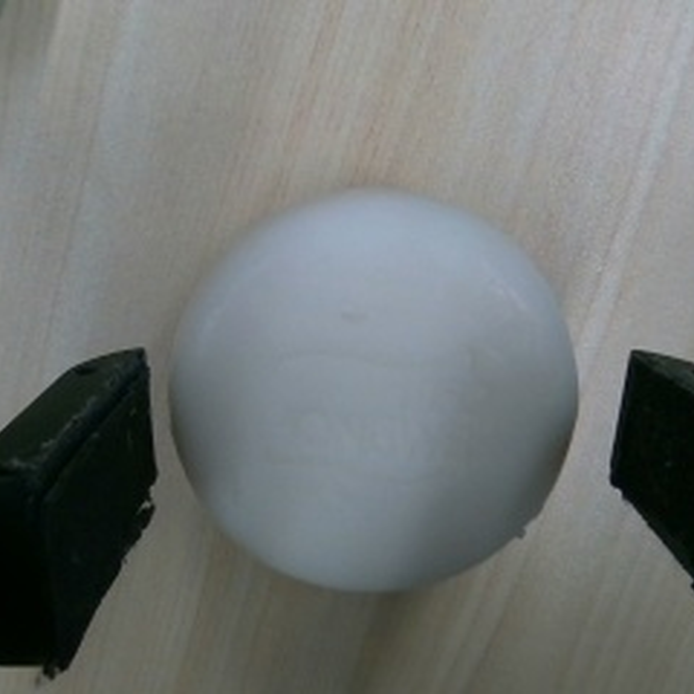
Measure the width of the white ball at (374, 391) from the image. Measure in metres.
0.06 metres
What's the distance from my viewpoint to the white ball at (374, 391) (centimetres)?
8 centimetres
